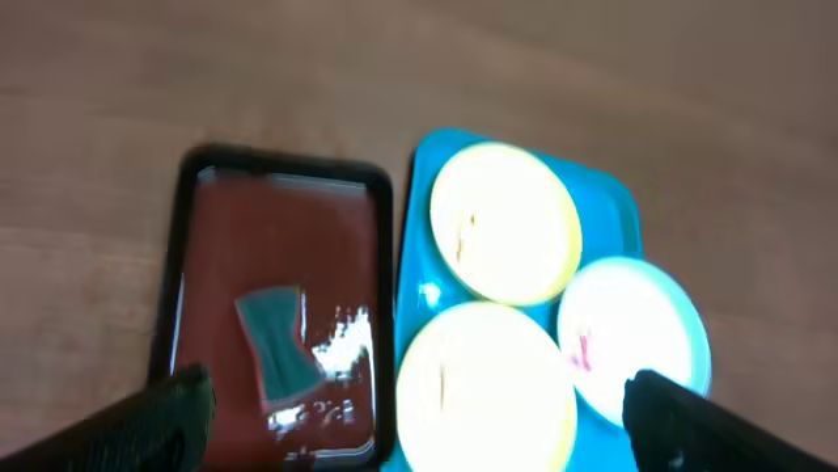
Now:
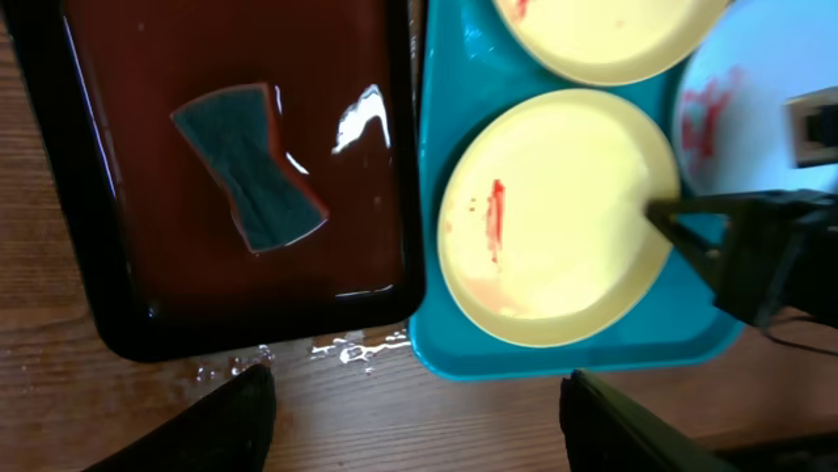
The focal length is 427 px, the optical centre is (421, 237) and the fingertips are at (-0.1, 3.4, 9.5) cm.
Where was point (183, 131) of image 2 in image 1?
[240, 311]
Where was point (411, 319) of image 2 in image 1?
[382, 469]
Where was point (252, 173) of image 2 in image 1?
[281, 342]
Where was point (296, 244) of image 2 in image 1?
[301, 399]
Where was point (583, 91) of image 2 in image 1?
[497, 305]
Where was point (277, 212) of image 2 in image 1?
[292, 370]
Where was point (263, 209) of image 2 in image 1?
[283, 368]
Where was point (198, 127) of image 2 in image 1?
[253, 308]
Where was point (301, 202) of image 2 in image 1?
[309, 366]
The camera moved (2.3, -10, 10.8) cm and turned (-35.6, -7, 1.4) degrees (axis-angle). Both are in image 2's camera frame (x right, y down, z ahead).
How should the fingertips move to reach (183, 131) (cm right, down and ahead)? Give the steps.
Same point in image 1: (240, 311)
Lens distortion: small
Without the rotation = (240, 311) rotated by (35.6, 7, -1.4) degrees = (286, 38)
Parallax in x = 286 - 183 = 103 px
Pixels from centre = 286 - 421 = -135 px
Depth = (focal length × move right - pixels from centre × move ahead) / parallax = (427 × 2.3 - (-135) × 10.8) / 103 = (982.1 - (-1458)) / 103 = 2440.1 / 103 = 23.7 cm
Right of the camera = (x - centre x) × depth / focal length = (183 - 421) × 23.7 / 427 = -13.2 cm
Down from the camera = (y - centre y) × depth / focal length = (131 - 237) × 23.7 / 427 = -5.9 cm
From the fingertips = (right, down, depth) - fingertips = (-13.2, -5.9, 23.7) - (-0.1, 3.4, 9.5) = (-13.1, -9.3, 14.2) cm
Would the fingertips close on that exact spot? no
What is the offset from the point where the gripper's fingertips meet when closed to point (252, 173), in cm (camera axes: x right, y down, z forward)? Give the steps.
Same point in image 1: (281, 342)
Lens distortion: small
Without the rotation = (281, 342) rotated by (35.6, 7, -1.4) degrees = (333, 70)
Parallax in y = 70 - 173 = -103 px
Pixels from centre = 70 - 237 = -167 px
Depth = (focal length × move down - pixels from centre × move ahead) / parallax = (427 × (-10) - (-167) × 10.8) / (-103) = (-4270 - (-1803.6)) / (-103) = -2466.4 / (-103) = 23.9 cm
Right of the camera = (x - centre x) × depth / focal length = (252 - 421) × 23.9 / 427 = -9.5 cm
Down from the camera = (y - centre y) × depth / focal length = (173 - 237) × 23.9 / 427 = -3.6 cm
From the fingertips = (right, down, depth) - fingertips = (-9.5, -3.6, 23.9) - (-0.1, 3.4, 9.5) = (-9.4, -7.0, 14.4) cm
Would the fingertips close on that exact spot? no
